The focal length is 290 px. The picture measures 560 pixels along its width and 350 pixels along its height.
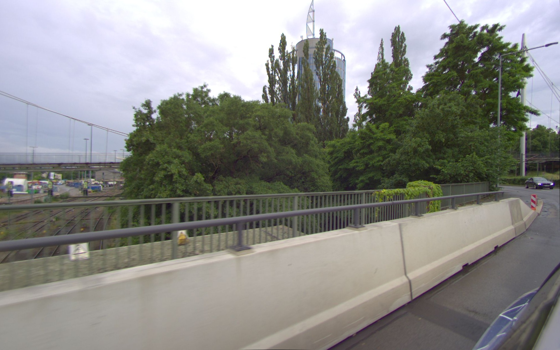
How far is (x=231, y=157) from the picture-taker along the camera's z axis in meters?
20.3

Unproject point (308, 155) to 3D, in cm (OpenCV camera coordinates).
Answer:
(263, -131, 2372)

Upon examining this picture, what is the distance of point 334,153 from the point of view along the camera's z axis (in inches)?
1128

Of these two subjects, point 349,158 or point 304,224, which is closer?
point 304,224

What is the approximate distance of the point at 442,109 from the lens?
20.1m

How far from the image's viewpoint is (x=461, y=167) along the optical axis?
17444 mm

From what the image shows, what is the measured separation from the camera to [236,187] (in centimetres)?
1660

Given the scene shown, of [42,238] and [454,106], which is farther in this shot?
[42,238]

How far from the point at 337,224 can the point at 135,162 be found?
21.8 meters

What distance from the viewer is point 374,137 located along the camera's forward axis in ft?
84.1

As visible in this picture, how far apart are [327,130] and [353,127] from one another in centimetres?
2501

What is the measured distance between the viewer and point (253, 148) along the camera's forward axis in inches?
629

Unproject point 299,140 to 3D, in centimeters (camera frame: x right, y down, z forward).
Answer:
(170, -221, 2111)

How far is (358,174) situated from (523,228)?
20.5 m

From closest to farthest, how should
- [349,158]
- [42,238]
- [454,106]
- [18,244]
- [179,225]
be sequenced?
[179,225], [454,106], [349,158], [18,244], [42,238]

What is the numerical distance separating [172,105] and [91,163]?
84.1 ft

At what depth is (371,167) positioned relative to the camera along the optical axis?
98.2 ft

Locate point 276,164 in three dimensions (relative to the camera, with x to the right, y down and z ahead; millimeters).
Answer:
(41, -532, 20899)

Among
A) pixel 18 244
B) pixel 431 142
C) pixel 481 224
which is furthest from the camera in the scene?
pixel 18 244

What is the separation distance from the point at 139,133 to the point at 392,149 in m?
19.4

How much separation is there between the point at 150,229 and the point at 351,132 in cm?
2163

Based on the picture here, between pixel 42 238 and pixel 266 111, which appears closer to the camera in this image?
pixel 266 111

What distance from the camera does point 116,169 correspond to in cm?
1821
